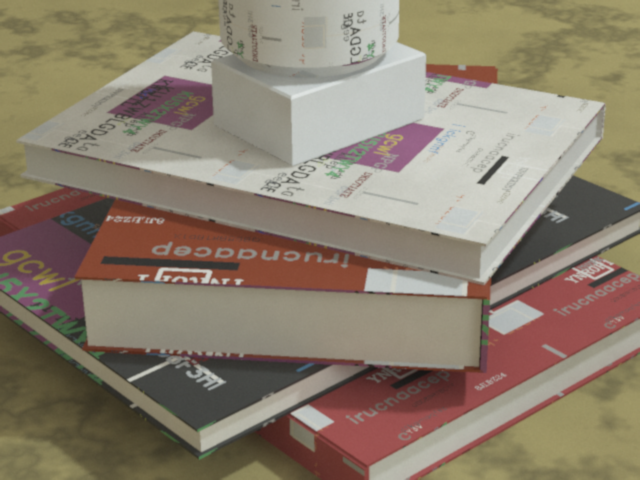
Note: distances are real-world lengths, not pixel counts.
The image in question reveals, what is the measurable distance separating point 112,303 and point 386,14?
133 millimetres

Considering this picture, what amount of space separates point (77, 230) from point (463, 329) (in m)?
0.165

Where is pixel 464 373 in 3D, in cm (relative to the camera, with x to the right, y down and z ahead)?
(4.7, 4.3, 47.9)

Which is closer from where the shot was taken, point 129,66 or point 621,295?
point 621,295

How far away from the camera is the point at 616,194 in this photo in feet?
1.859

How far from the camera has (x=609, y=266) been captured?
54.0 cm

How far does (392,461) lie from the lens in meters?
0.448

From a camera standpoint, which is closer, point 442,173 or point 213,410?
point 213,410

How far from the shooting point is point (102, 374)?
1.559 feet

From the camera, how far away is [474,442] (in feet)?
1.547

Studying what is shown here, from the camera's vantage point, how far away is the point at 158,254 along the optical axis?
18.58 inches

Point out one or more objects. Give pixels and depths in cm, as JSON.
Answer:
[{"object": "box", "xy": [318, 104], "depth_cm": 49.1}]

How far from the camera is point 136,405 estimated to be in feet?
1.520

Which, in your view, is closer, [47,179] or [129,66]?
[47,179]

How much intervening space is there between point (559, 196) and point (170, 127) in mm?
152

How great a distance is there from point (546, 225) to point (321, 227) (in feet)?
0.360

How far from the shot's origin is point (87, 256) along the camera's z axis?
471 millimetres

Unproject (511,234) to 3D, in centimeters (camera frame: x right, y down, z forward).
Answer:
(6.2, -0.2, 47.4)
